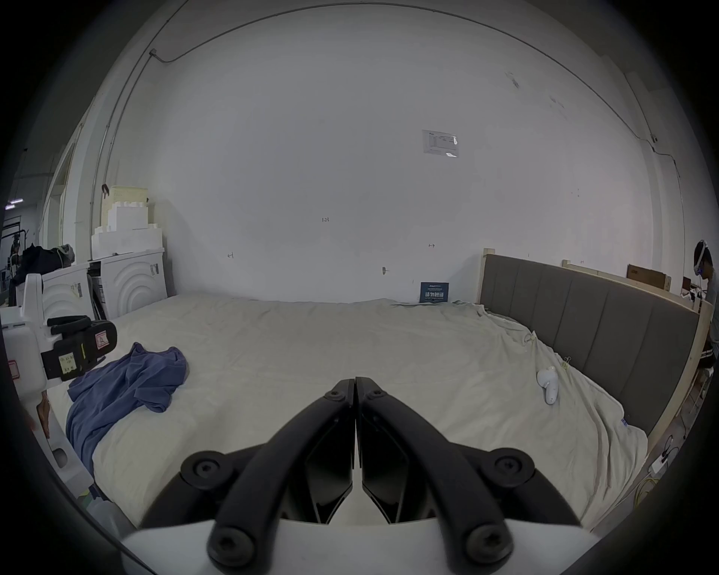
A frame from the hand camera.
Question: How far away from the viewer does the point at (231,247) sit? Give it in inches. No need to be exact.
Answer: 47 inches

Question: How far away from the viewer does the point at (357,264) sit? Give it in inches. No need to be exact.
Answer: 47 inches

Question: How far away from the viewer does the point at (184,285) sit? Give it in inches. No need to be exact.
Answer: 50 inches

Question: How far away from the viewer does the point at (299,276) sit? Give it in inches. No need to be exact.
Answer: 48 inches

